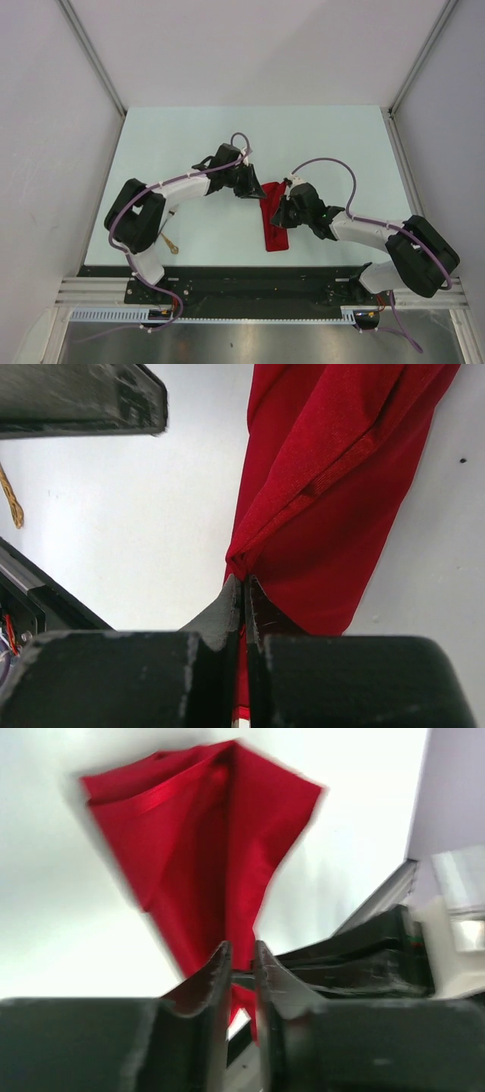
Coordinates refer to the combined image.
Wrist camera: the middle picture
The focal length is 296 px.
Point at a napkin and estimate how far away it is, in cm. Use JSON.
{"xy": [333, 463], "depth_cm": 13.6}
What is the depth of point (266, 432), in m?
0.168
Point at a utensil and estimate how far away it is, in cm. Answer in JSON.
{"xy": [12, 504], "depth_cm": 34.2}
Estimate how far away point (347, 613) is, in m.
0.162
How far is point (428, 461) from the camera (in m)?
0.136
